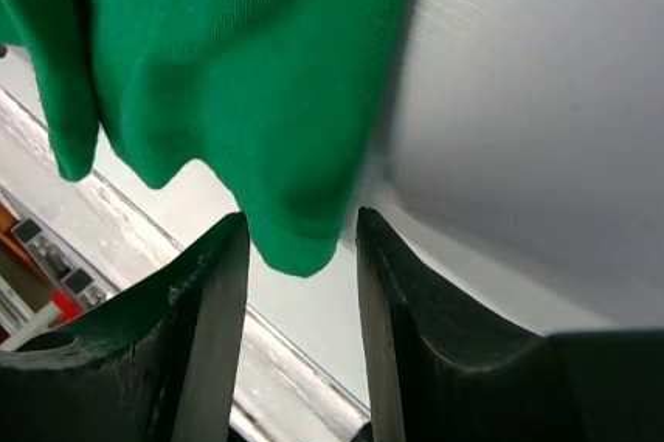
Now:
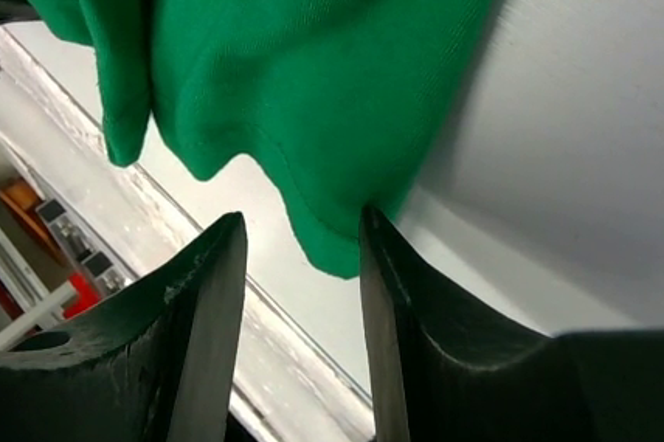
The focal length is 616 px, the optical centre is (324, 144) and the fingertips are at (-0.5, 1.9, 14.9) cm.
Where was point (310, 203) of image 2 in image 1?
[260, 204]
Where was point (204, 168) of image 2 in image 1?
[155, 176]
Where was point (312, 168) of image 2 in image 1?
[258, 169]
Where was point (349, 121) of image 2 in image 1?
[287, 122]
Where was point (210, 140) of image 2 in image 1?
[158, 147]
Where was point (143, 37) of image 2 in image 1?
[83, 49]
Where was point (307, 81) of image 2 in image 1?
[245, 82]
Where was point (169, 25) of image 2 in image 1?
[105, 35]
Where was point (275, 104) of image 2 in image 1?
[217, 107]
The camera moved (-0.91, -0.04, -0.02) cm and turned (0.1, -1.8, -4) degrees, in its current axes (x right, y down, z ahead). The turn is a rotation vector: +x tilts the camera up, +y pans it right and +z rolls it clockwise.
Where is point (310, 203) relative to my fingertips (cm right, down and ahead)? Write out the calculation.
Match in image 1: (260, 204)
Lens distortion: small
With the camera's turn undone = (260, 204) rotated by (-0.1, 1.8, 4) degrees = (275, 201)
Disparity in x = 275 - 310 = -35 px
Pixels from centre = 275 - 324 = -49 px
Depth = (focal length * move right - pixels from centre * move ahead) / disparity = (616 * (-0.91) - (-49) * (-0.02)) / (-35) = (-560.56 - 0.98) / (-35) = -561.54 / (-35) = 16.0 cm
Right of the camera = (x - centre x) * depth / focal length = (310 - 324) * 16.0 / 616 = -0.4 cm
Down from the camera = (y - centre y) * depth / focal length = (203 - 144) * 16.0 / 616 = 1.5 cm
From the fingertips = (right, down, depth) - fingertips = (-0.4, 1.5, 16.0) - (-0.5, 1.9, 14.9) = (0.1, -0.4, 1.1) cm
Between the fingers? maybe
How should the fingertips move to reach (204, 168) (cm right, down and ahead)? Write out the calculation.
Match in image 1: (155, 176)
Lens distortion: small
With the camera's turn undone = (155, 176) rotated by (-0.1, 1.8, 4) degrees = (174, 166)
Disparity in x = 174 - 204 = -30 px
Pixels from centre = 174 - 324 = -150 px
Depth = (focal length * move right - pixels from centre * move ahead) / disparity = (616 * (-0.91) - (-150) * (-0.02)) / (-30) = (-560.56 - 3) / (-30) = -563.56 / (-30) = 18.8 cm
Right of the camera = (x - centre x) * depth / focal length = (204 - 324) * 18.8 / 616 = -3.7 cm
Down from the camera = (y - centre y) * depth / focal length = (168 - 144) * 18.8 / 616 = 0.7 cm
From the fingertips = (right, down, depth) - fingertips = (-3.7, 0.7, 18.8) - (-0.5, 1.9, 14.9) = (-3.2, -1.2, 3.9) cm
Between the fingers? no
